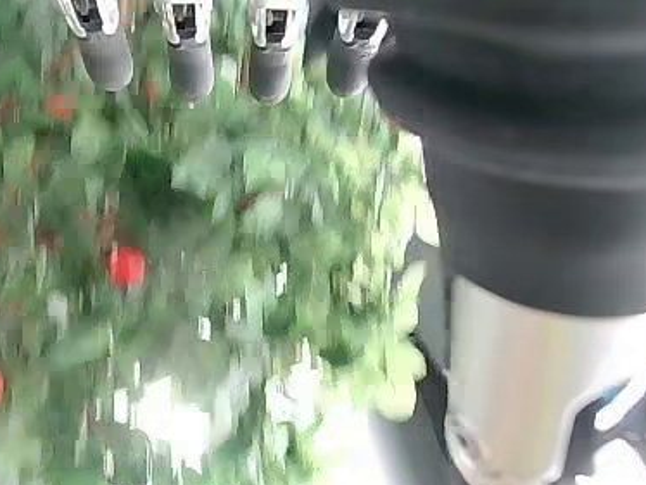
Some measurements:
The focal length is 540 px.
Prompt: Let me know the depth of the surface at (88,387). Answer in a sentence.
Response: In this image, the depth of the surface at (88,387) is roughly 464 mm.

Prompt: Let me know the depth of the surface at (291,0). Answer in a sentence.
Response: In this image, the depth of the surface at (291,0) is roughly 144 mm.

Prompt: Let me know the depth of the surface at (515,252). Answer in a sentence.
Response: In this image, the depth of the surface at (515,252) is roughly 73 mm.

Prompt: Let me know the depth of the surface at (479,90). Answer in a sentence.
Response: In this image, the depth of the surface at (479,90) is roughly 64 mm.

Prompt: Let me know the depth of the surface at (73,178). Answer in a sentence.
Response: In this image, the depth of the surface at (73,178) is roughly 428 mm.

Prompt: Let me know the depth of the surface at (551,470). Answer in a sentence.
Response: In this image, the depth of the surface at (551,470) is roughly 95 mm.

